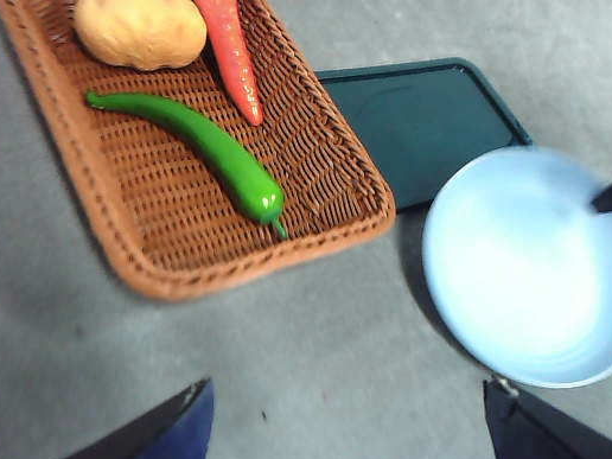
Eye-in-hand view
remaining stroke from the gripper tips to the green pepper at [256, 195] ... 25.1 cm
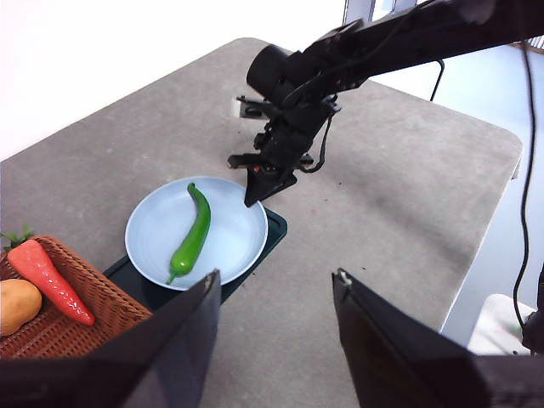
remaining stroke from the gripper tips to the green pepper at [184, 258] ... 37.5 cm
